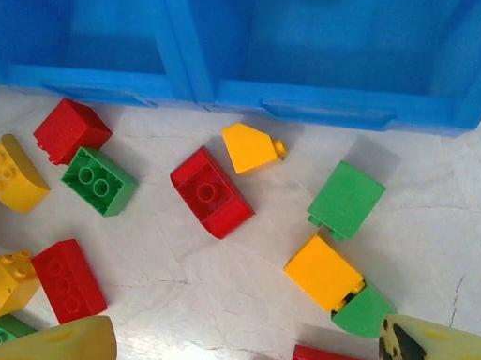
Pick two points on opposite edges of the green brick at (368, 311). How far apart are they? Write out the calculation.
Real span ≈ 2.9 cm
Endpoints: (349, 331), (383, 297)
Apparent span = √((383 − 349)² + (331 − 297)²) = 48 px
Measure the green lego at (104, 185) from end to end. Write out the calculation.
Real span ≈ 5.2 cm
Endpoints: (72, 158), (126, 203)
Apparent span = √((126 − 72)² + (203 − 158)²) = 70 px
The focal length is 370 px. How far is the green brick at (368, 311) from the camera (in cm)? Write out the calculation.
Distance = focal length × real span / apparent span = 370 × 2.9 / 48 = 22.4 cm
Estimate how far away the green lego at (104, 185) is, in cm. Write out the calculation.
Distance = focal length × real span / apparent span = 370 × 5.2 / 70 = 27.5 cm
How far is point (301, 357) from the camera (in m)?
0.240
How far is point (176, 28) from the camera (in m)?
0.179
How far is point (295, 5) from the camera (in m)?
0.258
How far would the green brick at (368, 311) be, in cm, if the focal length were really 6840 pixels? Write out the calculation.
Distance = focal length × real span / apparent span = 6840 × 2.9 / 48 = 413.2 cm
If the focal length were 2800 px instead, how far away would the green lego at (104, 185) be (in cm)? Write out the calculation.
Distance = focal length × real span / apparent span = 2800 × 5.2 / 70 = 208.0 cm
